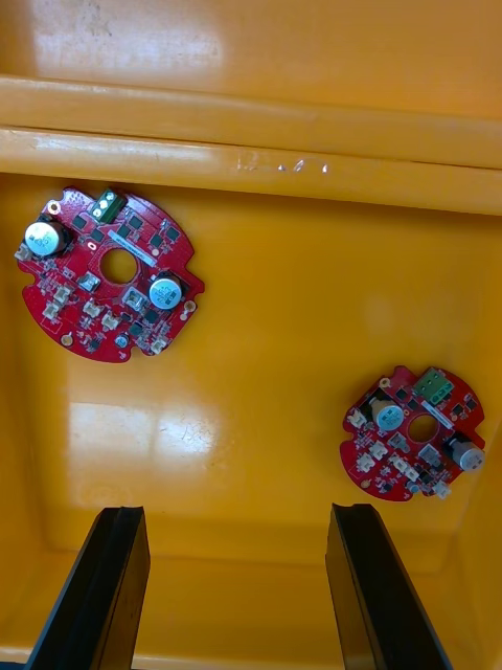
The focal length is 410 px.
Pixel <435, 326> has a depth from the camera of 232 mm.
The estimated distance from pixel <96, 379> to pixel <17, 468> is 82 mm.
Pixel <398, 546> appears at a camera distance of 299 mm.
